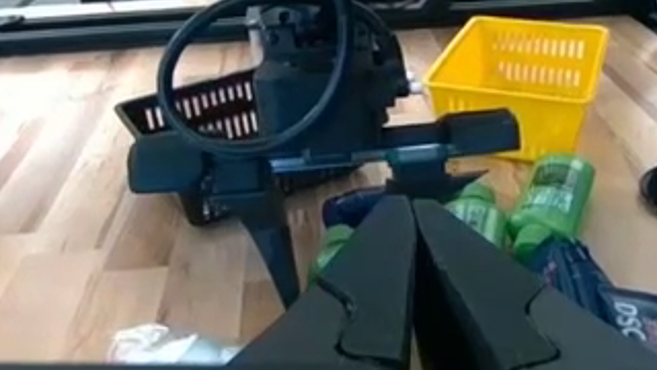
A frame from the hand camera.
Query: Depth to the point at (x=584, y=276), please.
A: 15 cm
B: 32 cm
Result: B
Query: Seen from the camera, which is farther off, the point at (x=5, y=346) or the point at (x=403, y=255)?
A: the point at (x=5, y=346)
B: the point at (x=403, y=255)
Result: A
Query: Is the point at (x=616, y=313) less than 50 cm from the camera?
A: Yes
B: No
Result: A
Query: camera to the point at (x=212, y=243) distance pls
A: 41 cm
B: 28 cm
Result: A
